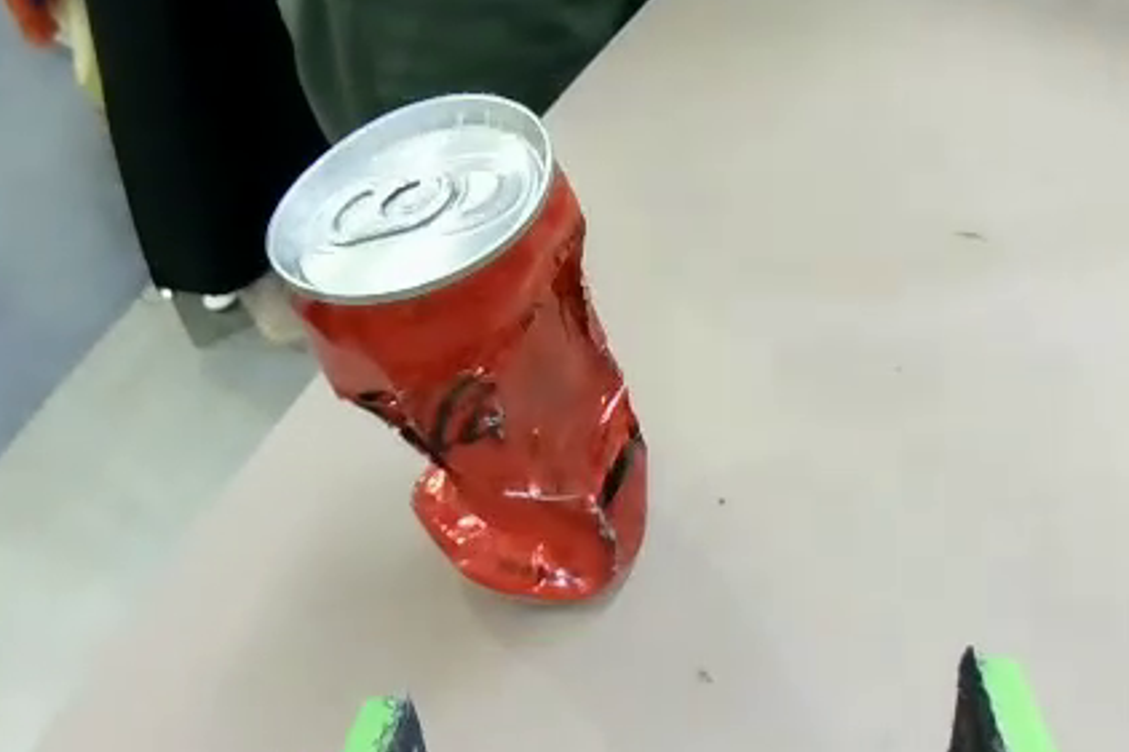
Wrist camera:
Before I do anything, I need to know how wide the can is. 0.047 metres
